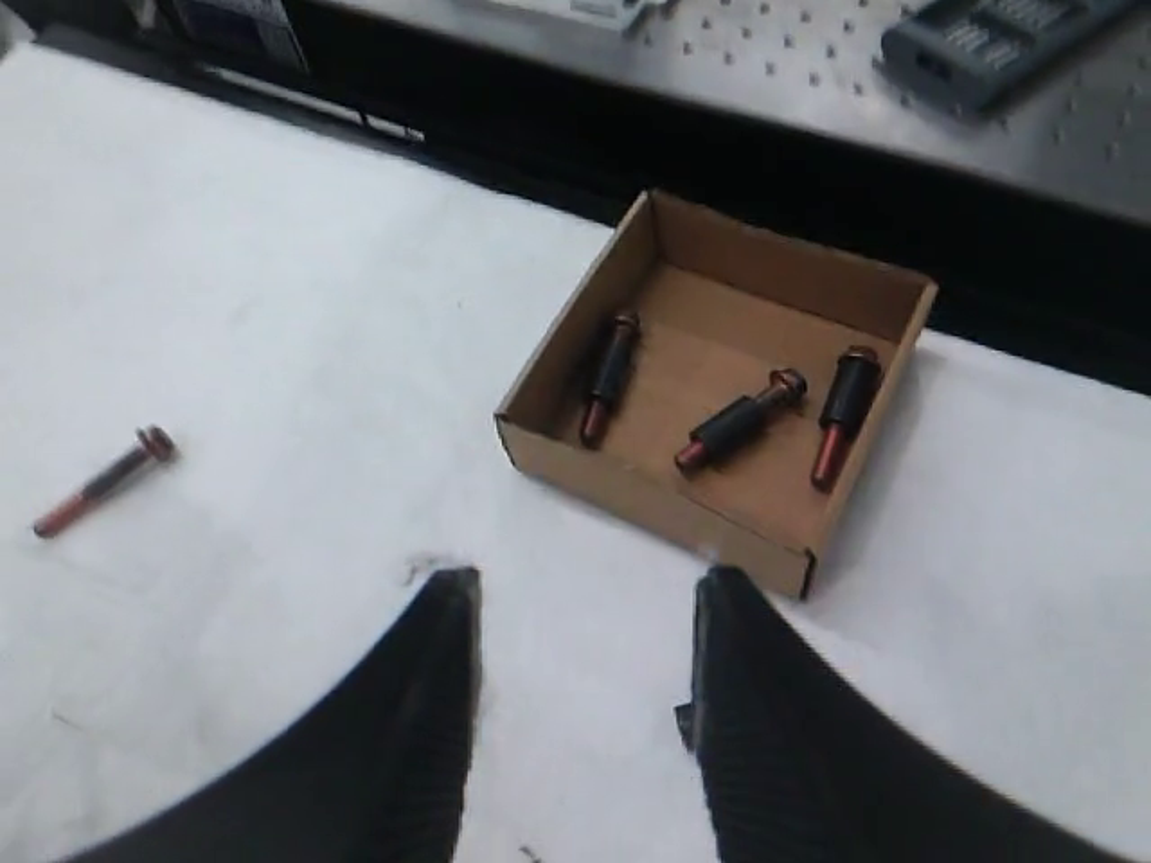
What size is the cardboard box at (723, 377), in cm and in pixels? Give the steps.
Physical span ≈ 15.3 cm
Edges: (565, 306), (871, 444)
Apparent span = √((871 − 565)² + (444 − 306)²) = 336 px
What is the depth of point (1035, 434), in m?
0.414
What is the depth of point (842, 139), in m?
0.455
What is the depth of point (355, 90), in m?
0.630
